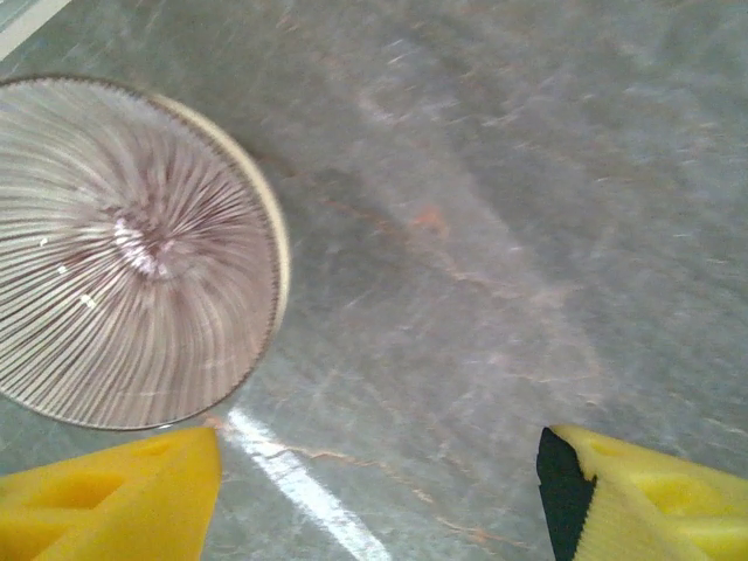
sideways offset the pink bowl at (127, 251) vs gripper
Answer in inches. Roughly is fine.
Close to 4 in left.

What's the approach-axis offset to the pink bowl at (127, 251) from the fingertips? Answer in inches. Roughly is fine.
4 in forward.

